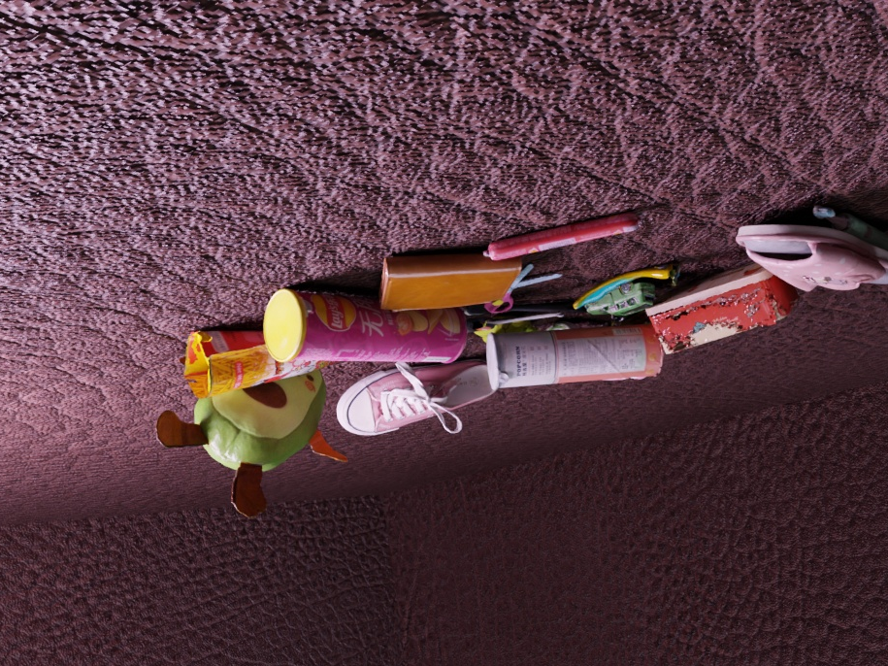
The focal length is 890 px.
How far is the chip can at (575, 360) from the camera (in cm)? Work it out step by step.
Edge pixels: (487, 362), (662, 351)
Actual size across the view ≈ 22.0 cm
Apparent size = √((662 - 487)² + (362 - 351)²) = 175 px
Depth = focal length · actual size / apparent size = 890 · 22.0 / 175 = 111.9 cm
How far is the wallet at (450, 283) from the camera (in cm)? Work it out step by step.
Edge pixels: (381, 281), (518, 274)
Actual size across the view ≈ 13.8 cm
Apparent size = √((518 - 381)² + (281 - 274)²) = 137 px
Depth = focal length · actual size / apparent size = 890 · 13.8 / 137 = 89.6 cm
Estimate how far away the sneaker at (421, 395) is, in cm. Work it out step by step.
Edge pixels: (336, 415), (488, 374)
Actual size across the view ≈ 22.9 cm
Apparent size = √((488 - 336)² + (415 - 374)²) = 157 px
Depth = focal length · actual size / apparent size = 890 · 22.9 / 157 = 129.8 cm
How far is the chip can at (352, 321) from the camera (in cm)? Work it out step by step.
Edge pixels: (262, 325), (466, 326)
Actual size across the view ≈ 21.5 cm
Apparent size = √((466 - 262)² + (326 - 325)²) = 204 px
Depth = focal length · actual size / apparent size = 890 · 21.5 / 204 = 93.8 cm
